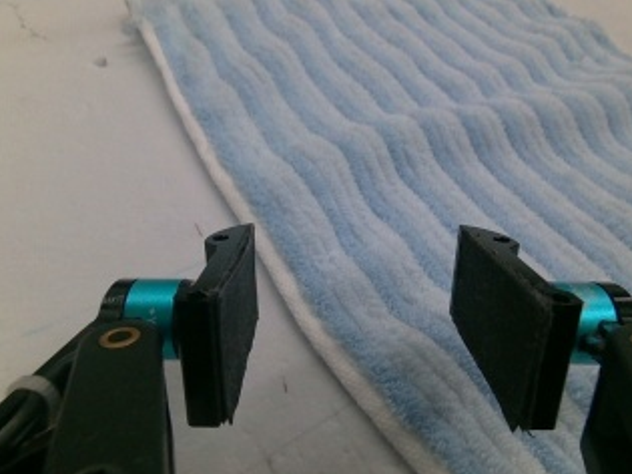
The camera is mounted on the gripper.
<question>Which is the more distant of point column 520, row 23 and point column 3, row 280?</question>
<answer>point column 520, row 23</answer>
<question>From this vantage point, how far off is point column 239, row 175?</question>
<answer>around 158 millimeters</answer>
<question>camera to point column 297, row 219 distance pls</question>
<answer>around 149 millimeters</answer>
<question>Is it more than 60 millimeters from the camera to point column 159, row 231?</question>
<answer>yes</answer>
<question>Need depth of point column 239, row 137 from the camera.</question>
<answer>around 170 millimeters</answer>
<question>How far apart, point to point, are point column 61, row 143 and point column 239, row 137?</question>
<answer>around 63 millimeters</answer>
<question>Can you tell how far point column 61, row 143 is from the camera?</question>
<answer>around 154 millimeters</answer>
